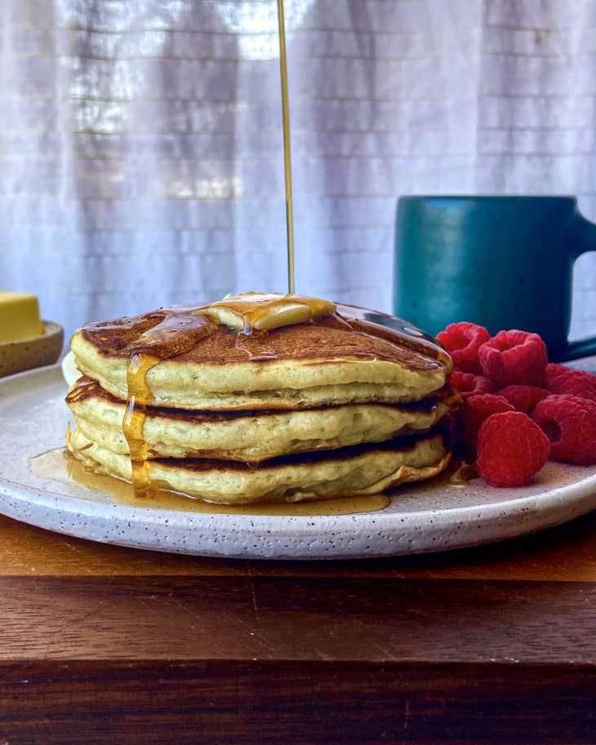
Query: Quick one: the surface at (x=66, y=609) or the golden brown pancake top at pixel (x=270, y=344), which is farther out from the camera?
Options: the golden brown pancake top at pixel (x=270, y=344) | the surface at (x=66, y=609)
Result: the golden brown pancake top at pixel (x=270, y=344)
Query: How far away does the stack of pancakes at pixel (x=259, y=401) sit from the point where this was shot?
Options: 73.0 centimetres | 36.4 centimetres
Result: 36.4 centimetres
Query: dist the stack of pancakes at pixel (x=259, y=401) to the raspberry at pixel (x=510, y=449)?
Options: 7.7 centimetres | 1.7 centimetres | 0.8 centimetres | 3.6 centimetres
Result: 7.7 centimetres
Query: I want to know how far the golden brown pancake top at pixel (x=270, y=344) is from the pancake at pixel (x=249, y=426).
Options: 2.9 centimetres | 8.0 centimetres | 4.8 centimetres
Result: 2.9 centimetres
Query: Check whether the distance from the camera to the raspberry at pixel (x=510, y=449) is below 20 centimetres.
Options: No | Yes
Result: No
